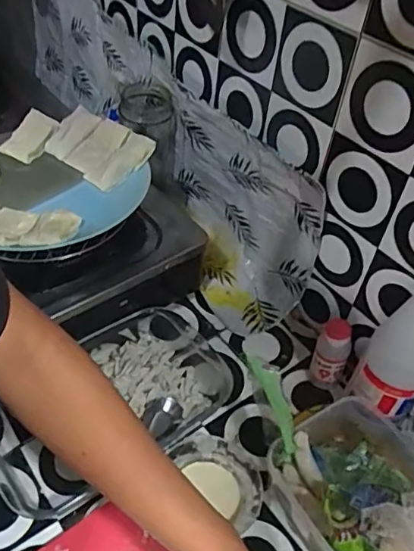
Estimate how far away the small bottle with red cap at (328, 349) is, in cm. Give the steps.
Opposite edges: (342, 318), (320, 387)
Real size ≈ 8.9 cm
Size in pixels = √((342 − 320)² + (387 − 318)²) = 72 px
Focal length ≈ 530 px
Depth = focal length × real size / size in pixels = 530 × 8.9 / 72 = 65.5 cm
